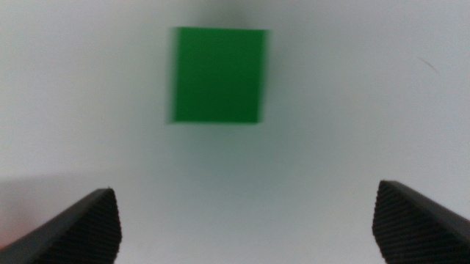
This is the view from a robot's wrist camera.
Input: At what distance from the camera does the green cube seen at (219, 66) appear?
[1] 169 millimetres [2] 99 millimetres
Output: 1
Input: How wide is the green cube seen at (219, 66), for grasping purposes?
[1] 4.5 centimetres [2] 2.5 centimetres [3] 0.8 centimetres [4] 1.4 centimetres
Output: 1
